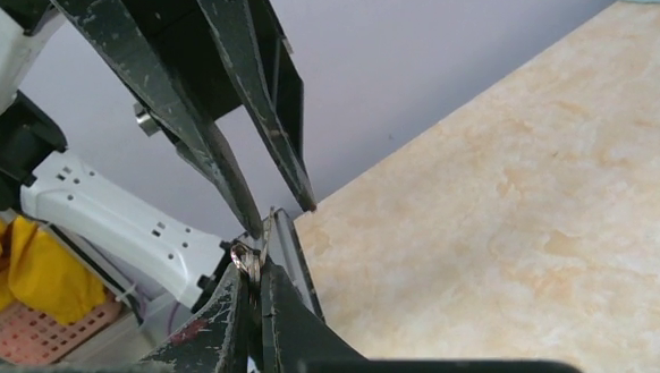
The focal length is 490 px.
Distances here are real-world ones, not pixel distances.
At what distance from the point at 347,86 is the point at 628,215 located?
421 mm

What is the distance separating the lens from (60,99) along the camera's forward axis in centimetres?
65.4

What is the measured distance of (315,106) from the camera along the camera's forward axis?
76.3 centimetres

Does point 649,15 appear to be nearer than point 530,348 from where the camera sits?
No

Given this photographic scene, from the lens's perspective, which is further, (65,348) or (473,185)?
(65,348)

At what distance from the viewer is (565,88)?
2.149 feet

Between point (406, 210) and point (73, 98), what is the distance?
48.4 centimetres

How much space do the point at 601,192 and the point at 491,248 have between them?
11.3cm

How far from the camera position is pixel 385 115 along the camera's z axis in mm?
793

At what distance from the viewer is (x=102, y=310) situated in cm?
80.3

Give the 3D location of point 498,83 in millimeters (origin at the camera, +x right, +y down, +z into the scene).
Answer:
(243, -150, 752)

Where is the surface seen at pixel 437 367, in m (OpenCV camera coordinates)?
(0.007, 0.013, 0.035)

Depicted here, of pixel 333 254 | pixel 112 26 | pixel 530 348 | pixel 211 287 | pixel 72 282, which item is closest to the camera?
pixel 112 26

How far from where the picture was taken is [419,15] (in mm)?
740

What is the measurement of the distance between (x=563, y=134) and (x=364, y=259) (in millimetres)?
267

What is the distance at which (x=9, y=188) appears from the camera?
41.8 cm

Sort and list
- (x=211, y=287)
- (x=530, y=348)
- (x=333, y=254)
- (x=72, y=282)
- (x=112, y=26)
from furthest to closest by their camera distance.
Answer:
(x=72, y=282) > (x=333, y=254) > (x=211, y=287) > (x=530, y=348) > (x=112, y=26)

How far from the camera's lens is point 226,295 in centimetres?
11.0

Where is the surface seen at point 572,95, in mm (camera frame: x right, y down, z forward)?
(293, -110, 637)

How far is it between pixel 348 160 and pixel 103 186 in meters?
0.437

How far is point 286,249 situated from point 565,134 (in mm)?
387

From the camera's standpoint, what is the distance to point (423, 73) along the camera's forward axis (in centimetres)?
77.9
